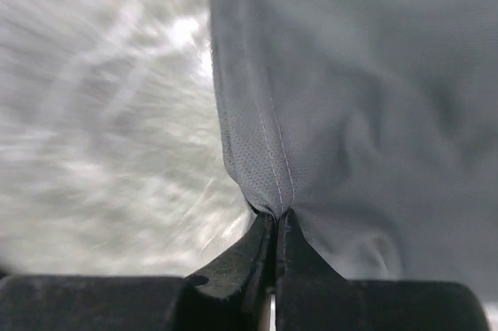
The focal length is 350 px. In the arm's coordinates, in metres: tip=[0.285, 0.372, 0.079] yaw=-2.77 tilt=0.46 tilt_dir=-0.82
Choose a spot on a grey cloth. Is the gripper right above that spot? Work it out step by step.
Grey cloth: pixel (392, 92)
Where the gripper would land: (295, 176)
Offset right in the image ≈ 0.046 m
Offset up in the image ≈ 0.042 m
Image right, in the arm's axes = (cos(yaw), sin(yaw)) = (cos(-2.77), sin(-2.77)) = (-0.932, -0.363)
Image up, in the arm's axes = (-sin(yaw), cos(yaw)) = (0.363, -0.932)
Move = offset right × image right + offset up × image up = 0.046 × (-0.932, -0.363) + 0.042 × (0.363, -0.932) = (-0.028, -0.056) m
Target = tip + move = (0.285, 0.372) + (-0.028, -0.056) = (0.257, 0.316) m
Length of the move = √((-0.028)² + (-0.056)²) = 0.063 m
Lined up (within 0.02 m)? 0.063 ≥ 0.02, so no
